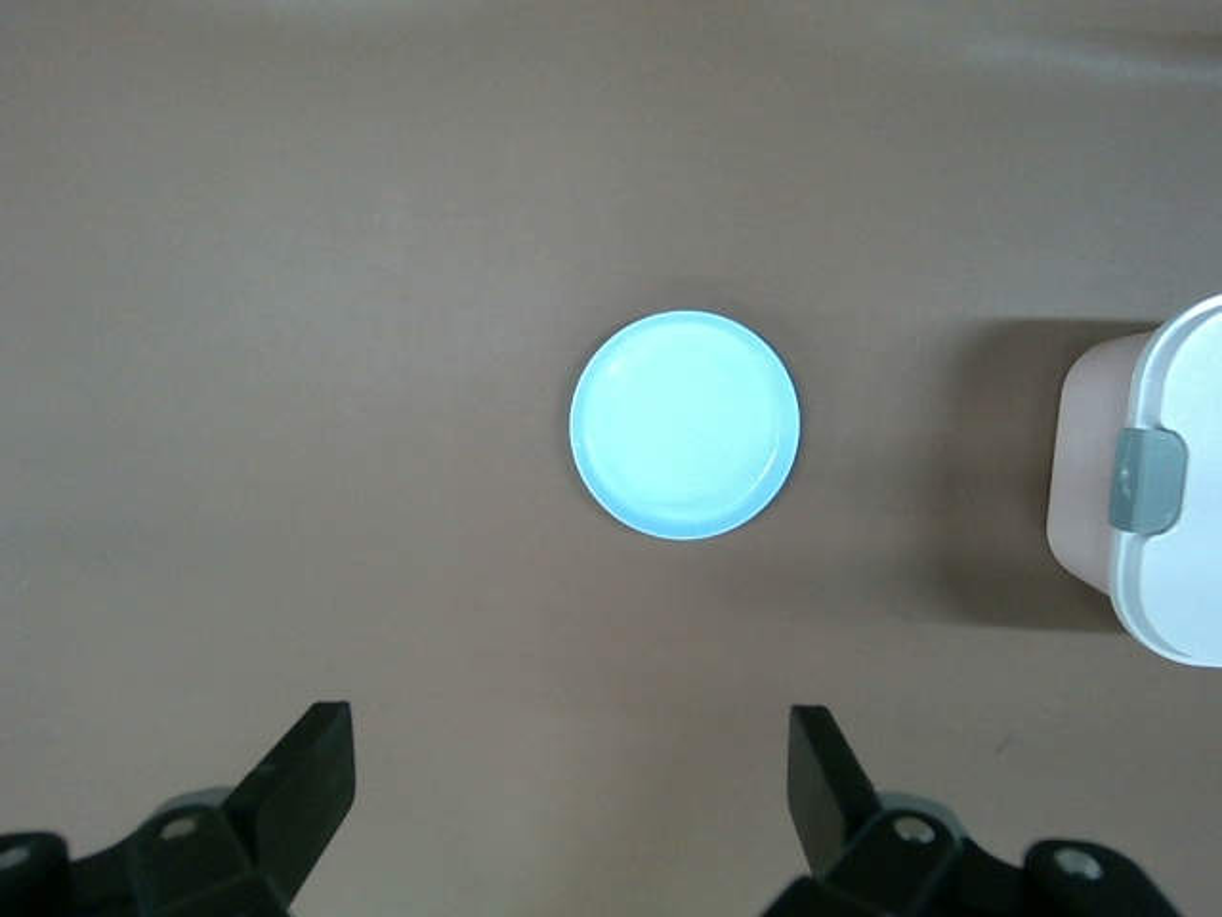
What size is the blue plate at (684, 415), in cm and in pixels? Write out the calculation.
Physical size ≈ 18.4 cm
Edge pixels: (571, 426), (799, 426)
Apparent size = 799 − 571 = 228 px
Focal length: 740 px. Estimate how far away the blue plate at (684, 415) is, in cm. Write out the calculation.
Depth = focal length × physical size / apparent size = 740 × 18.4 / 228 = 59.7 cm
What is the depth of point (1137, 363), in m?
0.464
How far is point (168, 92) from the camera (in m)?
0.602
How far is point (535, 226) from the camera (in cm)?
60.3
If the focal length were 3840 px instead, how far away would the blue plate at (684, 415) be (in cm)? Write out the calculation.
Depth = focal length × physical size / apparent size = 3840 × 18.4 / 228 = 309.9 cm
